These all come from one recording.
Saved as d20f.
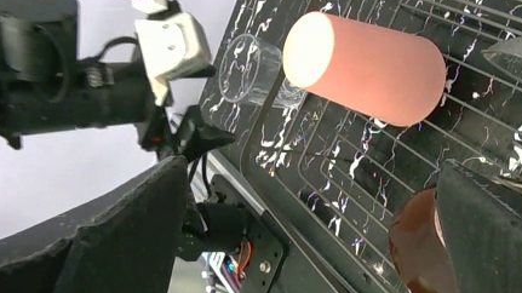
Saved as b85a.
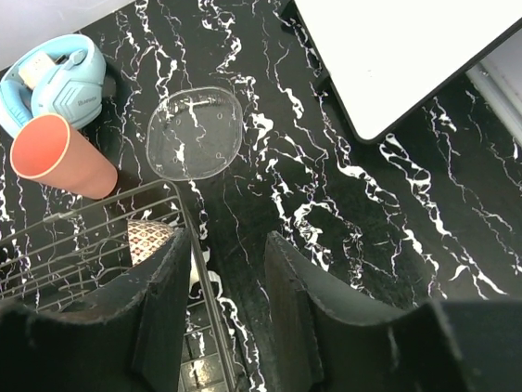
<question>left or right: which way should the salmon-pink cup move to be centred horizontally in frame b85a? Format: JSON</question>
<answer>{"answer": "right"}</answer>
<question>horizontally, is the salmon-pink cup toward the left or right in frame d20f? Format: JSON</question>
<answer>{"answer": "right"}</answer>
